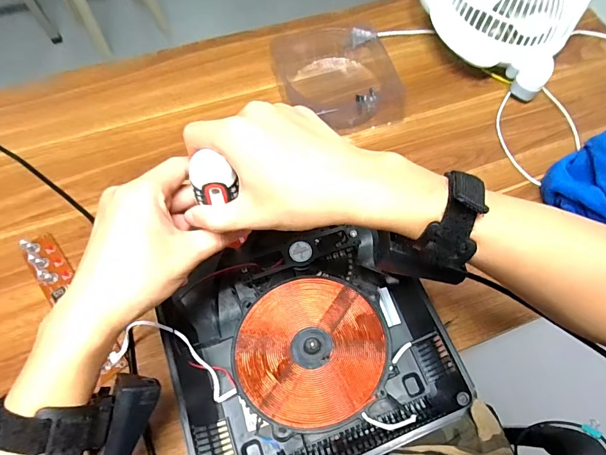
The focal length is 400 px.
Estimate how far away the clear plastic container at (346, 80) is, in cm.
61.3
